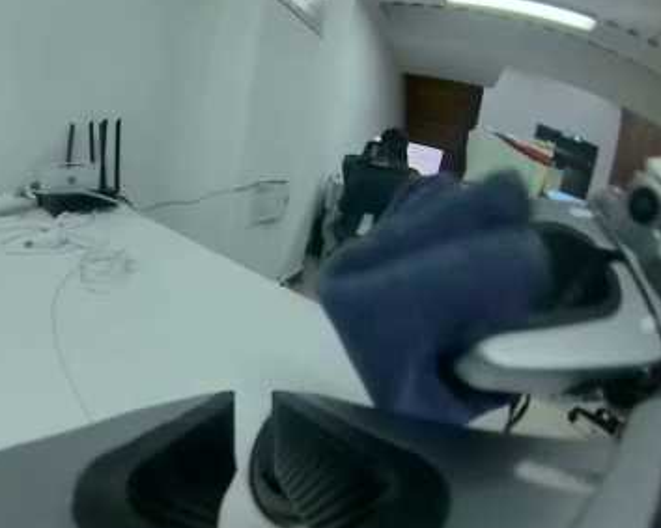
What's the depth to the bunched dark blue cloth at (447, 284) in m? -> The bunched dark blue cloth at (447, 284) sits about 0.079m away.
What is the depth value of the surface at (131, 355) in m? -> Depth: 0.223m.
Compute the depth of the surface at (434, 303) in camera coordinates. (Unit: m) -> Roughly 0.081m.
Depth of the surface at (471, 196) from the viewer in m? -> About 0.083m from the camera.
